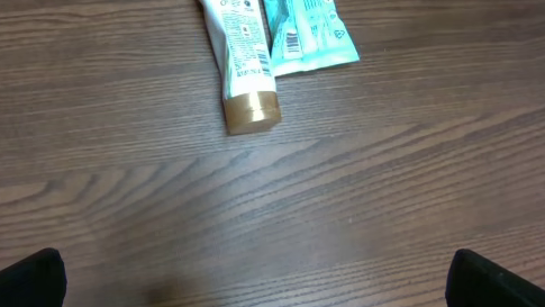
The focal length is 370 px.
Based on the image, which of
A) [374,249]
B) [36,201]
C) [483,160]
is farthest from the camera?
[483,160]

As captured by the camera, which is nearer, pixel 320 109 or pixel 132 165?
pixel 132 165

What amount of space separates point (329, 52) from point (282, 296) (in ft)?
0.76

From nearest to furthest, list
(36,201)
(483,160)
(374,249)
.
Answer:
(36,201), (374,249), (483,160)

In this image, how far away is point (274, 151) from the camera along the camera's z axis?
1.156ft

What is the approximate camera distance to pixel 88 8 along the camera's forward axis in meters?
0.33

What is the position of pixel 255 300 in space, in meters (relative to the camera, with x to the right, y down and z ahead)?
(-0.016, 0.136, 0.342)

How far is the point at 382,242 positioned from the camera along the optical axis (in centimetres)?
36.6

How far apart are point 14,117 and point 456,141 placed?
429 millimetres

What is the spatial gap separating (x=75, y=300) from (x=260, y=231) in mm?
175

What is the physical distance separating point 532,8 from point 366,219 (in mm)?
299

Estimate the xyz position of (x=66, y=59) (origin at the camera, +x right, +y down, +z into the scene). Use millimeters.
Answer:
(-192, -88, 324)

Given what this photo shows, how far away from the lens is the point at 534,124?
40.0 centimetres

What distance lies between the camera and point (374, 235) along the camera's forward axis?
36.5cm

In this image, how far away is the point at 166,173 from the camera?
0.33 meters

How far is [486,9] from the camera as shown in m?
0.40

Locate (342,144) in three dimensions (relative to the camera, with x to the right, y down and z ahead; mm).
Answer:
(68, -9, 364)

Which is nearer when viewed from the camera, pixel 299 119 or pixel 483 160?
pixel 299 119

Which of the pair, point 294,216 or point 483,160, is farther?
point 483,160

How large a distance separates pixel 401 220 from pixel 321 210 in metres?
0.08

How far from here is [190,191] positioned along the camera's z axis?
1.106ft

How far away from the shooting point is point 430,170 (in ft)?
1.24
